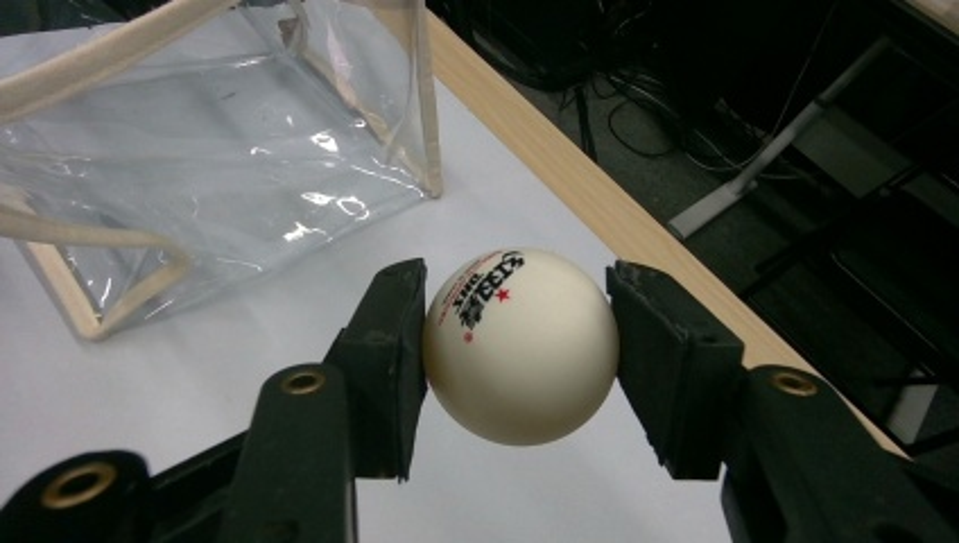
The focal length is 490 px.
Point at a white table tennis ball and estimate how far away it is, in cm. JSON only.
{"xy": [521, 335], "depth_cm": 8.5}
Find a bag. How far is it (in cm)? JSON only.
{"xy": [218, 125], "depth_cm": 37.5}
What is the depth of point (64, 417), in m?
0.24
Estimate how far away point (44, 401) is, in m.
0.25
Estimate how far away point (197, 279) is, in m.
0.30
